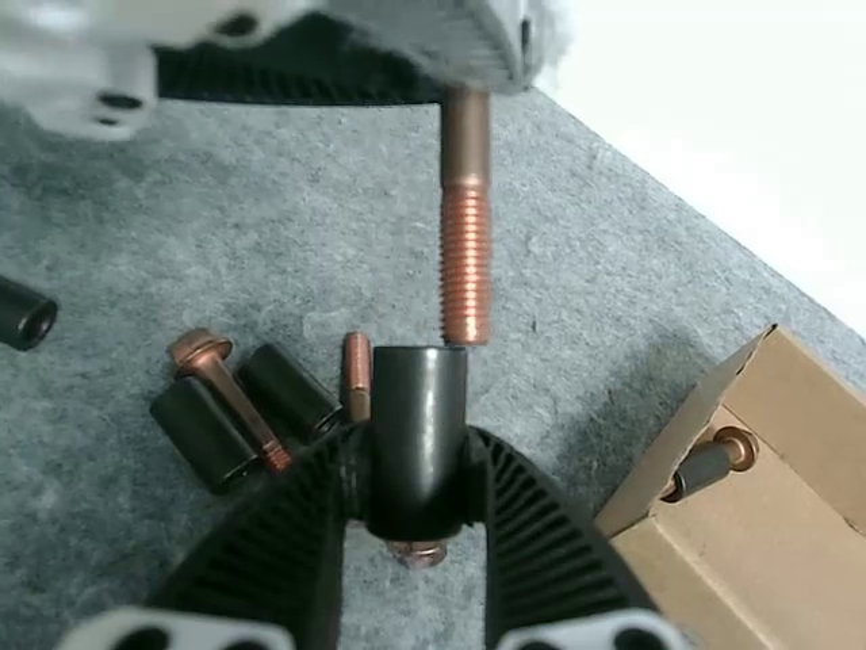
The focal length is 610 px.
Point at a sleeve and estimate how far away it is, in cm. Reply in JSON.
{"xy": [418, 432], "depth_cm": 11.5}
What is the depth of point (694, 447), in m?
0.25
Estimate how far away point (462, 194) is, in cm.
10.6
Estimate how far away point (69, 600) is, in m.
0.15
